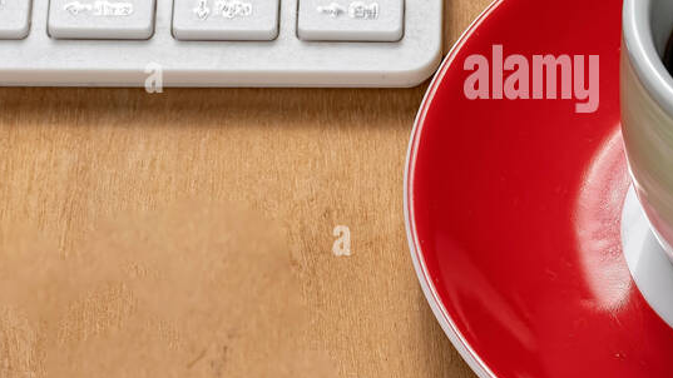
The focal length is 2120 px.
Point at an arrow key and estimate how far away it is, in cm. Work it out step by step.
Position in the image: (351, 14)
Edge pixels: (298, 14), (401, 14)
Apparent span = 401 - 298 = 103 px
True span ≈ 1.6 cm
Distance from the camera = focal length * true span / apparent span = 2120 * 1.6 / 103 = 32.9 cm
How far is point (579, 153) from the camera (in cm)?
33.4
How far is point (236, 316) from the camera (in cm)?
32.5
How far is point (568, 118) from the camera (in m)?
0.34
